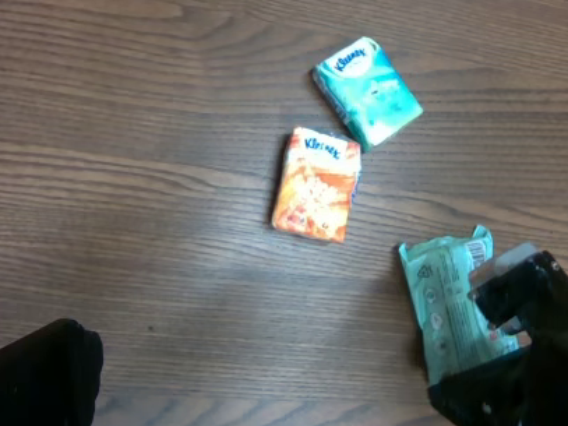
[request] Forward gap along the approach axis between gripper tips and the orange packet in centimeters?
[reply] 22.1 centimeters
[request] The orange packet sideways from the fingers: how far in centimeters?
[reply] right by 0.9 centimeters
